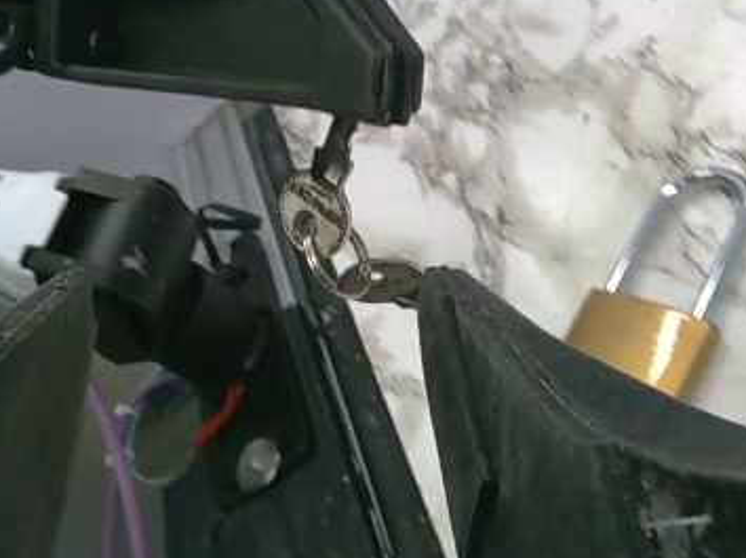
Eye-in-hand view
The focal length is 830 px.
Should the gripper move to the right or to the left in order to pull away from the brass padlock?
left
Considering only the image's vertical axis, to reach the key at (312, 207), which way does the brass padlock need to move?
up
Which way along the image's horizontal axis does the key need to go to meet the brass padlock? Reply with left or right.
right
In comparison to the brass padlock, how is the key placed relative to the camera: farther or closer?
closer
